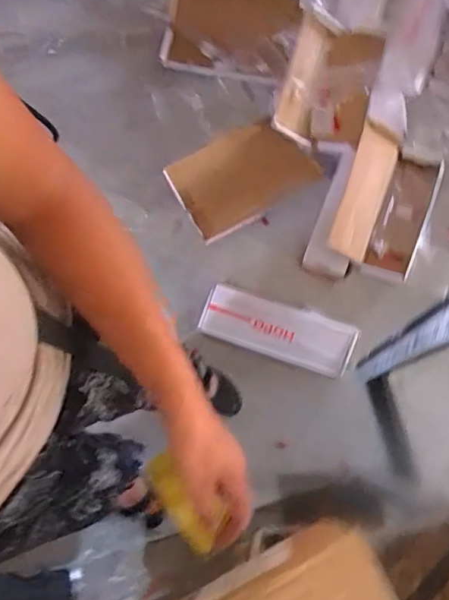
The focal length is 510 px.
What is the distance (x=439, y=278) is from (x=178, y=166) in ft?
2.646

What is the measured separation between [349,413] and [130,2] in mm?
1541

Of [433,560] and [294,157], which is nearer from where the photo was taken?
[433,560]

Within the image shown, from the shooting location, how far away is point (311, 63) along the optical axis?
5.235ft

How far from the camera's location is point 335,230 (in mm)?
1462

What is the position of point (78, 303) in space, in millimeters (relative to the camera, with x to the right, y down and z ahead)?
(-118, 3, 444)

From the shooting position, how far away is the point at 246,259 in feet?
4.992

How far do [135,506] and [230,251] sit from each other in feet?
2.449

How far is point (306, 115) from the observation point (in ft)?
5.129

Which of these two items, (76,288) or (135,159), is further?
(135,159)

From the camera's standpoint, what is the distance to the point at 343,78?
1.581 metres

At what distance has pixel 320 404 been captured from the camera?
1.512 meters

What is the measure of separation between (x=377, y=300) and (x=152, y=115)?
2.980 ft

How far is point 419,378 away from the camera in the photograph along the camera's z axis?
1.229m

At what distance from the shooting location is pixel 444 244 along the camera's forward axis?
1392 millimetres

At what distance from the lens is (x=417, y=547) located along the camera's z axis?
558 millimetres

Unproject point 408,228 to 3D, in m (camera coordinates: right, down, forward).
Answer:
(0.535, -0.207, 1.428)

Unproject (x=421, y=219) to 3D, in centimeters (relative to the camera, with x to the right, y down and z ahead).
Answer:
(57.0, -23.3, 141.8)

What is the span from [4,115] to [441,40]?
5.493ft

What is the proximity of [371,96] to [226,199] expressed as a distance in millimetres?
574

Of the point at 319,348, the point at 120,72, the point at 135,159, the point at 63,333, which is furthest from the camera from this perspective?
the point at 120,72

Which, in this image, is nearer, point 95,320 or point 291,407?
point 95,320

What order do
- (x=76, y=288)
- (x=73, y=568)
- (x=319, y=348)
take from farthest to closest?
(x=319, y=348) → (x=73, y=568) → (x=76, y=288)
